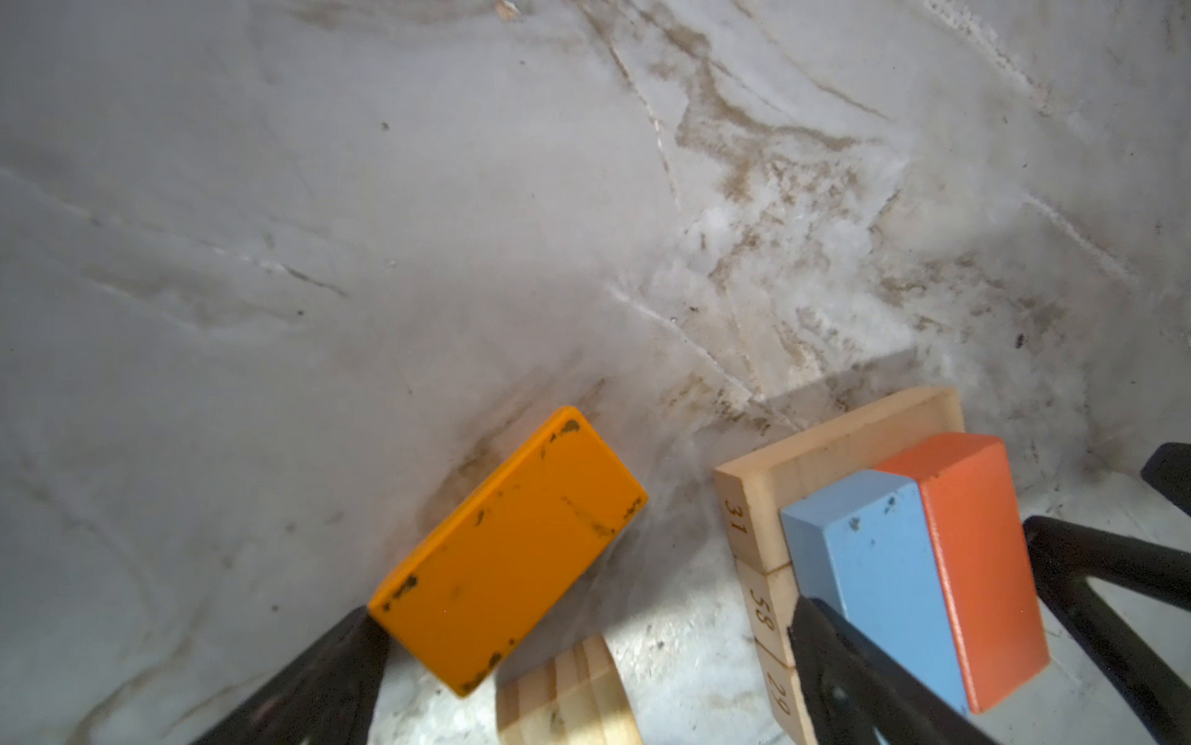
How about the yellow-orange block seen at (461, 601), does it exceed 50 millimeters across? nope
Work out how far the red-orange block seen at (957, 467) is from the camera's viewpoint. I'd estimate 103 millimeters.
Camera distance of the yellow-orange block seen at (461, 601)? I'd say 91 millimeters.
